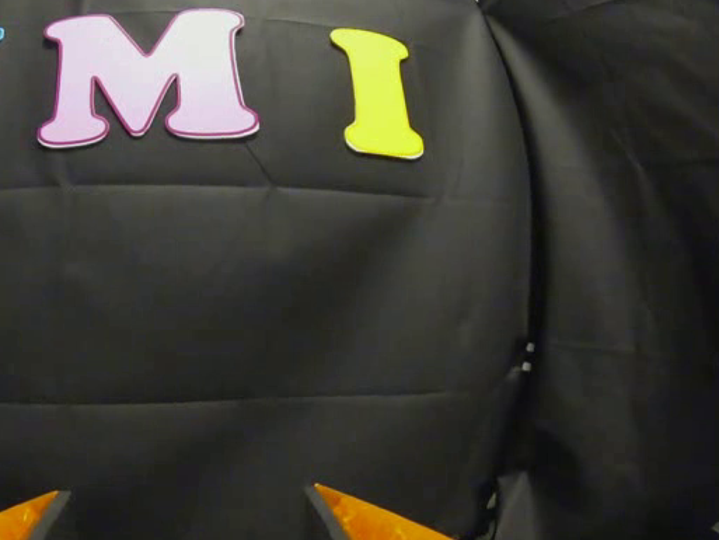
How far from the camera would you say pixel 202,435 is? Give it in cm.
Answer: ~65.0 cm.
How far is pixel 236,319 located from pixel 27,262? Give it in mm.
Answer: ~341 mm.
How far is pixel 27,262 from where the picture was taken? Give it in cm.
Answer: ~54.8 cm.
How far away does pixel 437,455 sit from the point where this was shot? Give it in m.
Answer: ~0.855 m.
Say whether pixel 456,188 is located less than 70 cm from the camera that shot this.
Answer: No.
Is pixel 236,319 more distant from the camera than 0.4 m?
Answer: Yes.
